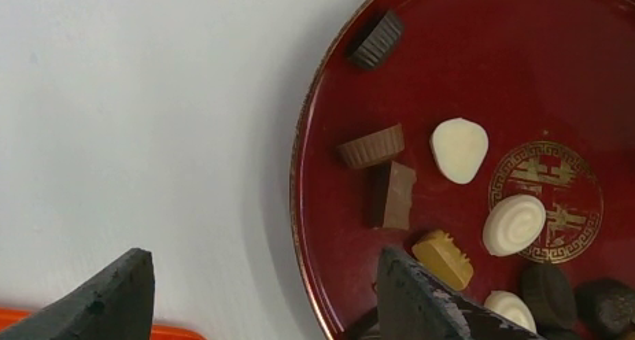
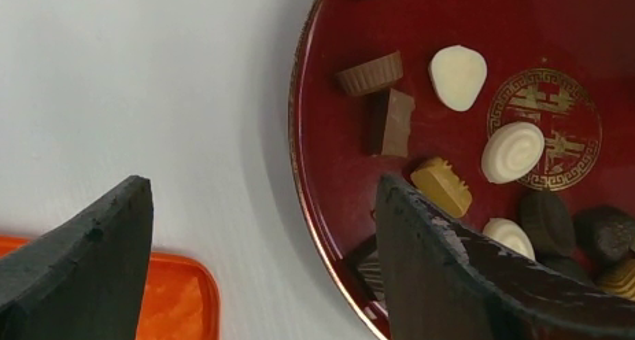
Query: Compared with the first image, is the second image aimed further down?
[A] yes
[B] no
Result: [A] yes
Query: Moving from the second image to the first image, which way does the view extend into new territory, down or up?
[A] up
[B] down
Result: [A] up
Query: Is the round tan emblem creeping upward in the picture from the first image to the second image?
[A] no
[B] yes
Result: [B] yes
